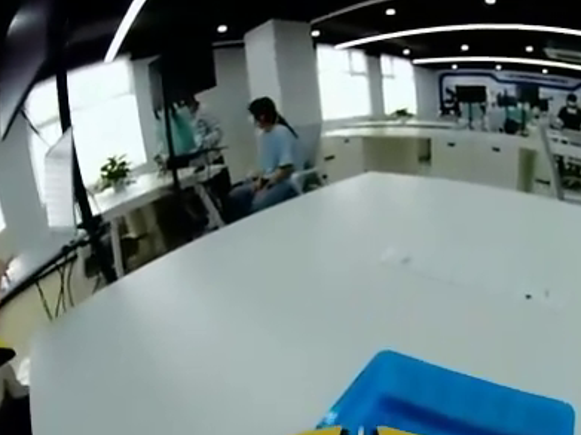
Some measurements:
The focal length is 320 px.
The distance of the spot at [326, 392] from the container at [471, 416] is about 0.14 metres.
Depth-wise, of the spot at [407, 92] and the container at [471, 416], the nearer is the container at [471, 416].
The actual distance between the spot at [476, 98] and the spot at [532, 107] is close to 0.99 metres.
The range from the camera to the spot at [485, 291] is 0.35 metres.
